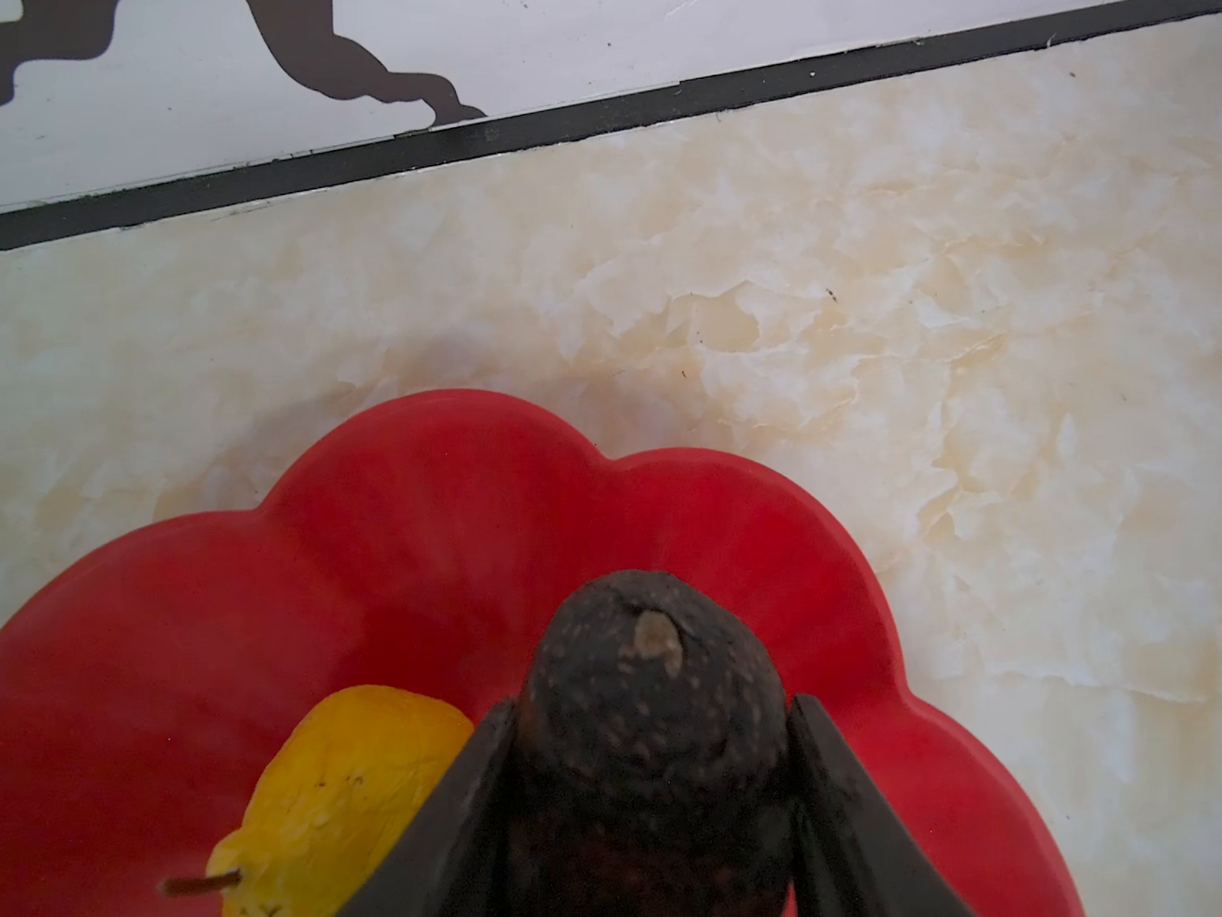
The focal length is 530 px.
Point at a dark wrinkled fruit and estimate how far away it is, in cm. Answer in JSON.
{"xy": [650, 787], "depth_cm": 6.7}
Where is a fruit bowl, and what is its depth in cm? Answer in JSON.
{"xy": [398, 570], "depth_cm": 14.6}
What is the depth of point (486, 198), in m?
0.223
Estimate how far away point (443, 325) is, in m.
0.202
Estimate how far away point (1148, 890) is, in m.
0.156
